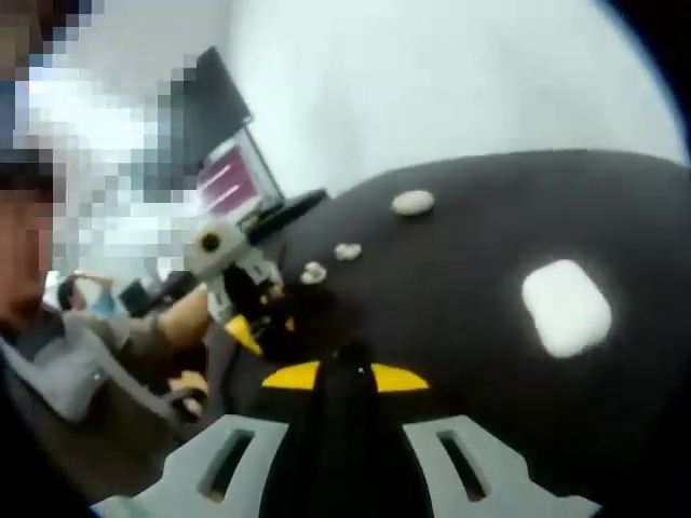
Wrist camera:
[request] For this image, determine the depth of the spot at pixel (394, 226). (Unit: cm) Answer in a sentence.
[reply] Measured from the camera, the spot at pixel (394, 226) is 31.0 cm away.
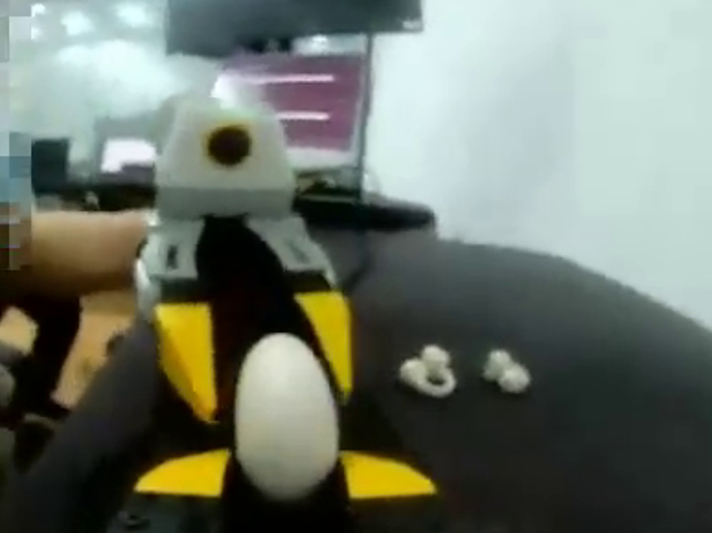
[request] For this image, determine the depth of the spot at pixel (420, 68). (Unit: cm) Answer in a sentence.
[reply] Measured from the camera, the spot at pixel (420, 68) is 143.0 cm away.
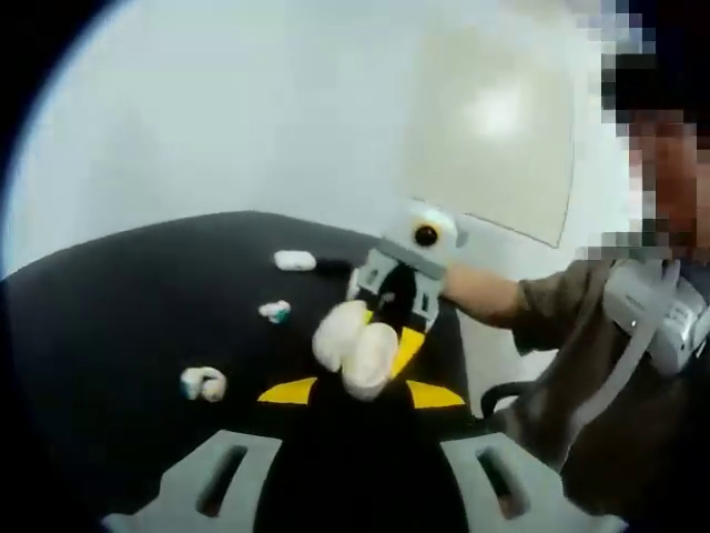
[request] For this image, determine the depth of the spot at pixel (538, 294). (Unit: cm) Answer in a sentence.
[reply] Measured from the camera, the spot at pixel (538, 294) is 30.5 cm away.
